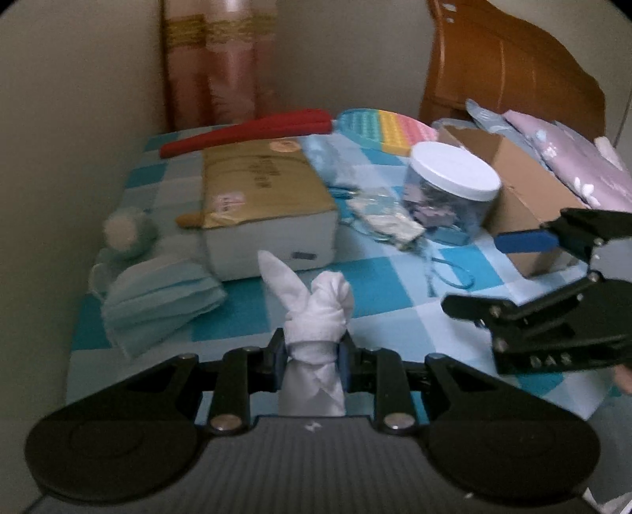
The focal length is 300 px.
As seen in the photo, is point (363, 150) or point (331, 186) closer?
point (331, 186)

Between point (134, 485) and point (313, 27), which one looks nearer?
point (134, 485)

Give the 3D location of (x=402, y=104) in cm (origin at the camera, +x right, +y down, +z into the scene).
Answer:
(39.3, -70.5, 112.2)

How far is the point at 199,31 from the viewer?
0.403 m

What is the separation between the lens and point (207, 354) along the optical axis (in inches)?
6.97

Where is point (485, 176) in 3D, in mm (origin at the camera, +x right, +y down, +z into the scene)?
(168, -86, 244)

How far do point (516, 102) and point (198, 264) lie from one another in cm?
150.2

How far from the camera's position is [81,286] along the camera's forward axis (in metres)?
0.197

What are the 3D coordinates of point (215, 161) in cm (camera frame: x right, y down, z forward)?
(-8.3, -8.8, 23.3)

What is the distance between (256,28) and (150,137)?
1.007 feet

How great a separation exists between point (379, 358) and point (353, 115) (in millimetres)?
507

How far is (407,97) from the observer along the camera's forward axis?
43.18 inches

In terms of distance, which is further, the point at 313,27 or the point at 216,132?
the point at 313,27

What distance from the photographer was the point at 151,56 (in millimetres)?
364

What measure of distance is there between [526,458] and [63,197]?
0.298 m

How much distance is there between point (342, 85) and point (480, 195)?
1.035m

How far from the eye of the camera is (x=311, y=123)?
1.410ft

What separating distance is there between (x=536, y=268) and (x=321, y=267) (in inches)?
8.73

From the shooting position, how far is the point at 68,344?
0.161 meters

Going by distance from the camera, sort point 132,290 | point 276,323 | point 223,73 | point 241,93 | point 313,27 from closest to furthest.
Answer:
point 132,290 < point 276,323 < point 223,73 < point 241,93 < point 313,27

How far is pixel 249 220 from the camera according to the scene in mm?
185

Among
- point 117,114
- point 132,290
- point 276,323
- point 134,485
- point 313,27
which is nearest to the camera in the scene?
point 134,485

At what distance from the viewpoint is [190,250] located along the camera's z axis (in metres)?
0.241
